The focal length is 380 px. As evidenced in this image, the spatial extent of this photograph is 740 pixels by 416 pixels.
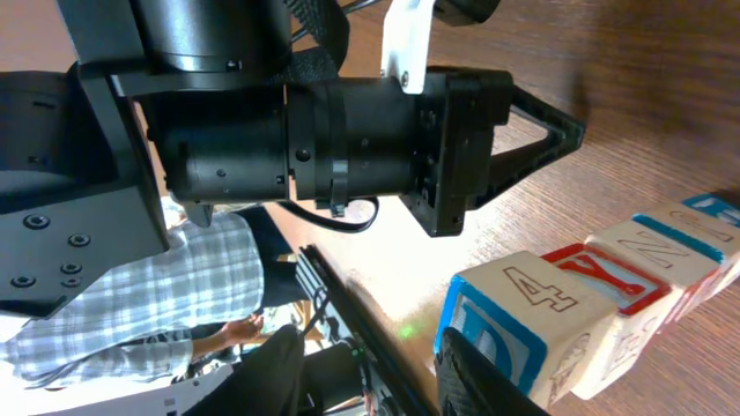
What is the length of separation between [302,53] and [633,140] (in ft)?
0.551

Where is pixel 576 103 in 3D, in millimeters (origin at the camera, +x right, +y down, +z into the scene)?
(118, -58, 210)

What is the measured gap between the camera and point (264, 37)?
126 mm

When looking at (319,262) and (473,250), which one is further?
(319,262)

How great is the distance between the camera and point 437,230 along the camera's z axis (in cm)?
15.4

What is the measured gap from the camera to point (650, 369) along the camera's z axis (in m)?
0.199

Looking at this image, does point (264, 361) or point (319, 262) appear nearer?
point (264, 361)

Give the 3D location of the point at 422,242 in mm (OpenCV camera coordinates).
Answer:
(51, 32, 345)

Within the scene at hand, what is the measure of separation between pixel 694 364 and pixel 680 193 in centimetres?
8.5

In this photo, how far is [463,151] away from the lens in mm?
144

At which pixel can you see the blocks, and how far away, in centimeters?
[542,306], 9.2 centimeters

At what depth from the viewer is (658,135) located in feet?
0.589

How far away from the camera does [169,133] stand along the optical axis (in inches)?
5.66

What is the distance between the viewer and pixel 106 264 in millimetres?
136

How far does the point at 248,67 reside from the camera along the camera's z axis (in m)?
0.127

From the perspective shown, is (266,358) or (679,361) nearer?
(266,358)

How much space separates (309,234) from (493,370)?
0.513 m

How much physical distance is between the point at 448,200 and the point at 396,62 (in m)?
0.068
